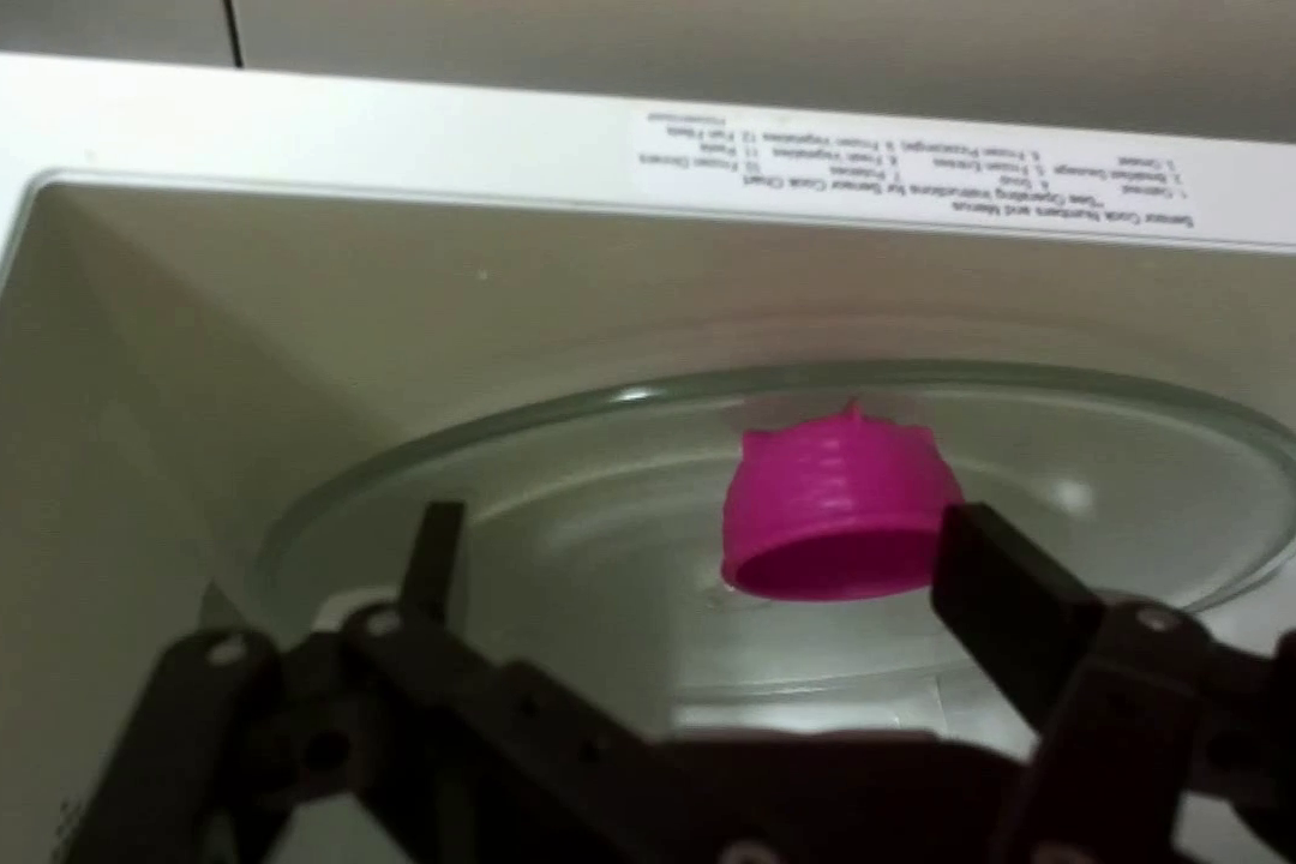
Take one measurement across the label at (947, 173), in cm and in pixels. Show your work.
Physical size ≈ 12.2 cm
Endpoints: (633, 151), (1188, 190)
Size in the image = √((1188 - 633)² + (190 - 151)²) = 556 px
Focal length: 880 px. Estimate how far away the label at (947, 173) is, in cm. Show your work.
Depth = focal length · physical size / size in the image = 880 · 12.2 / 556 = 19.3 cm
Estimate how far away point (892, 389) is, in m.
0.202
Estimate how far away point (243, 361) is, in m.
0.227
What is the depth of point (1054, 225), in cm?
18.5
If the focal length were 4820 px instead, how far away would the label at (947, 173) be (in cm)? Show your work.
Depth = focal length · physical size / size in the image = 4820 · 12.2 / 556 = 105.8 cm
